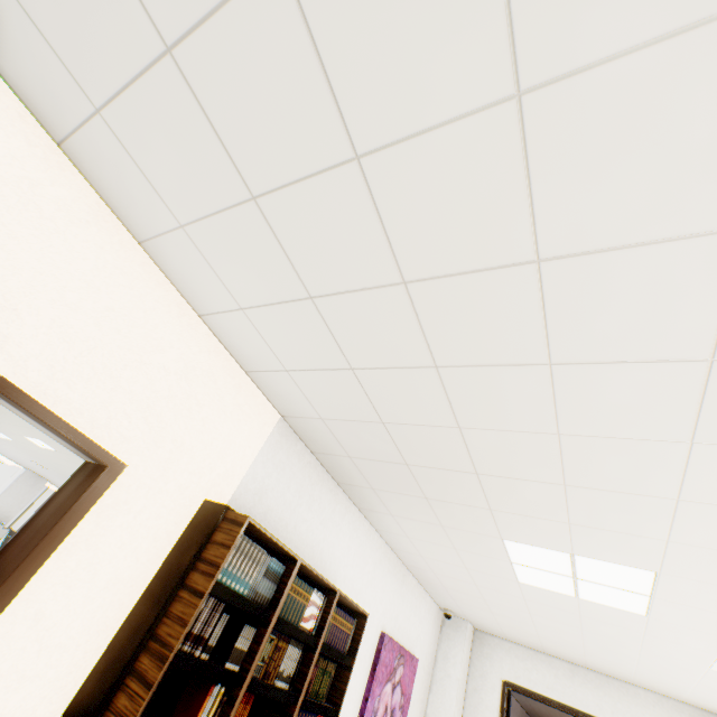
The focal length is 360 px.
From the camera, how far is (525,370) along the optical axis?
1.59 metres

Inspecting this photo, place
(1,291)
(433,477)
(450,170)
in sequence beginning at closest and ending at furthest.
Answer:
(450,170) → (1,291) → (433,477)

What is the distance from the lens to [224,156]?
1383mm

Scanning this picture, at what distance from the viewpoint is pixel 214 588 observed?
183 cm

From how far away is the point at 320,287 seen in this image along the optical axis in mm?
1687

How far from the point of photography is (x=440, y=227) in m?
1.27

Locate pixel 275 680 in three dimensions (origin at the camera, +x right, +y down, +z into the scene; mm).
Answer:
(-517, 1993, 2219)

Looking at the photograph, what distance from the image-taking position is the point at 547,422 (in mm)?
1782

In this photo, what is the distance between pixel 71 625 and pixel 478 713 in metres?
5.87

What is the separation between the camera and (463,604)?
16.1 feet

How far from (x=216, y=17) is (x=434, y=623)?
6752 mm

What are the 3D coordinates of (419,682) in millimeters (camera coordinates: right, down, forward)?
(824, 4375, 4836)

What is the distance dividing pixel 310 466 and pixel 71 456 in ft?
27.1

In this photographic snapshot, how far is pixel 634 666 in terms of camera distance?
4.08m

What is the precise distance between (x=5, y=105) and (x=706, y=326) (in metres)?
2.82

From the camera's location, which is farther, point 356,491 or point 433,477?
point 356,491

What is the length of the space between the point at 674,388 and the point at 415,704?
18.1ft

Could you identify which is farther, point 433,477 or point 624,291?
point 433,477

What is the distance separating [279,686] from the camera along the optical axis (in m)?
2.25

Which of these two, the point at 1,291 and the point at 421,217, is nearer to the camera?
the point at 421,217

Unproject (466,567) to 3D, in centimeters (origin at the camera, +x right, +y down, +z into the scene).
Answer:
(114, 220, 377)

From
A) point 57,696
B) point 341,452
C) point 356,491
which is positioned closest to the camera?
point 57,696

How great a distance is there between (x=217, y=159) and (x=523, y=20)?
3.59 feet
